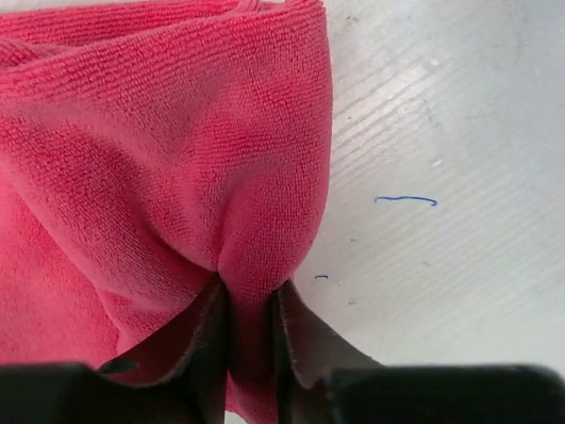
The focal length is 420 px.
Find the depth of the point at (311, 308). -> Approx. 6.7 in.
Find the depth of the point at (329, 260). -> Approx. 6.5 in.
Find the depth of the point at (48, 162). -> Approx. 4.0 in.
